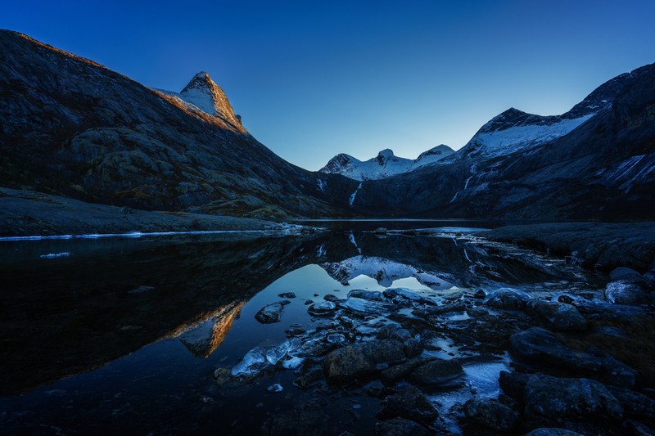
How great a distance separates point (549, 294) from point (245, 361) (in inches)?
731

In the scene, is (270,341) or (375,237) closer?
(270,341)

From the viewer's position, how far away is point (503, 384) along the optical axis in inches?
304

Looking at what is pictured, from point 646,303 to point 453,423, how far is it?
51.5 feet

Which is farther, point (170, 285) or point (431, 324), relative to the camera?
point (170, 285)

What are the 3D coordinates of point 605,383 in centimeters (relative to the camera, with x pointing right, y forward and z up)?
(746, 743, -444)

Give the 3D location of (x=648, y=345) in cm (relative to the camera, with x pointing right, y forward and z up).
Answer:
(1072, 926, -427)

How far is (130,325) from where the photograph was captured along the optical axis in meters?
11.5

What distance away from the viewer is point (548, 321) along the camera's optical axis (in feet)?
40.6

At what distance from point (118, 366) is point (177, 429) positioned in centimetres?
403

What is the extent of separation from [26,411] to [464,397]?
1051 cm

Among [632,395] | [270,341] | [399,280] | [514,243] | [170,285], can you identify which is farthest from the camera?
[514,243]

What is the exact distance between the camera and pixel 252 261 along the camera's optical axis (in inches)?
1164

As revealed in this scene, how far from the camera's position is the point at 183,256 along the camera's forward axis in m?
30.5

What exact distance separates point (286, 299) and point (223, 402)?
9692mm

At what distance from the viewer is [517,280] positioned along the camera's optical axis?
21422 millimetres

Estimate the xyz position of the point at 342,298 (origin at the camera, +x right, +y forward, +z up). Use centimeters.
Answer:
(94, 1717, -503)

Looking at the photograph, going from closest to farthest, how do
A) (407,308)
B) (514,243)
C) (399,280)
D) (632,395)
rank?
(632,395) < (407,308) < (399,280) < (514,243)

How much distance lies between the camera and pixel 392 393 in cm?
752

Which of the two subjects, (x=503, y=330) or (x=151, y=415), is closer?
(x=151, y=415)

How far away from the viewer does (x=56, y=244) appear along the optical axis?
36.6m

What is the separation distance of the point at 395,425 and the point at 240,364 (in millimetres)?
4953

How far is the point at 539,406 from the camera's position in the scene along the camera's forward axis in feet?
20.6
